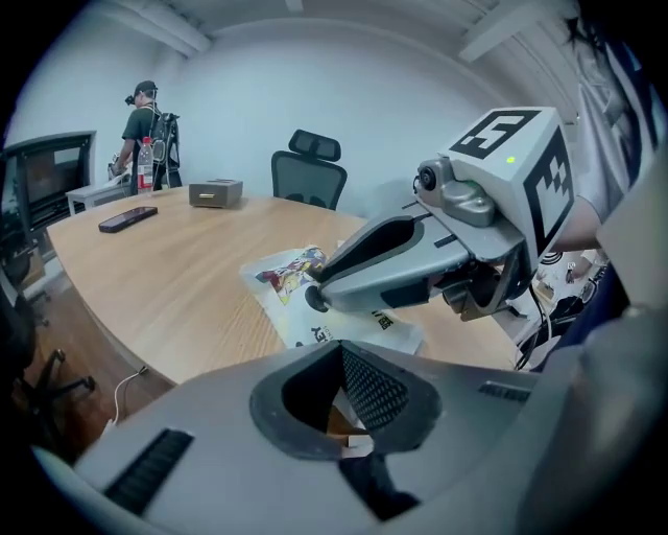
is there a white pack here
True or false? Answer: True.
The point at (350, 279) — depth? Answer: 0.105 meters.
